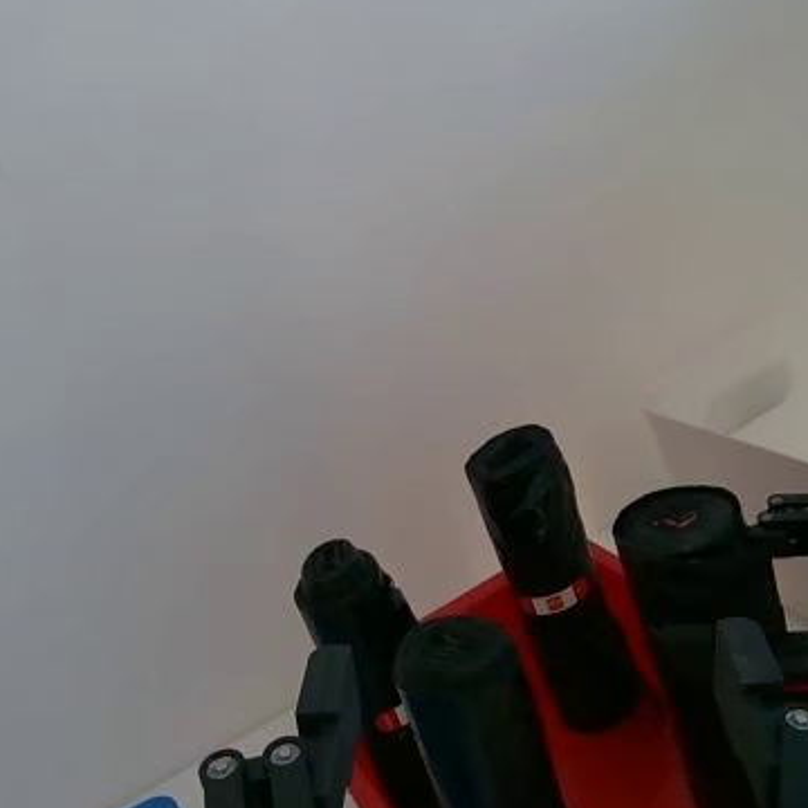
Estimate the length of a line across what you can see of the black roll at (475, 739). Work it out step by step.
Real size ≈ 3.7 cm
Endpoints: (425, 756), (536, 719)
Apparent size = √((536 − 425)² + (756 − 719)²) = 117 px
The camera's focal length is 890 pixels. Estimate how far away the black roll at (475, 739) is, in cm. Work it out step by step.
Distance = focal length × real size / apparent size = 890 × 3.7 / 117 = 28.1 cm
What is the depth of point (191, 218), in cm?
46.4
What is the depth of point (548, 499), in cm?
39.5
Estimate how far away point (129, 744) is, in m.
0.496
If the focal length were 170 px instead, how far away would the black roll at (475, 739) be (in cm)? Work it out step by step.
Distance = focal length × real size / apparent size = 170 × 3.7 / 117 = 5.4 cm
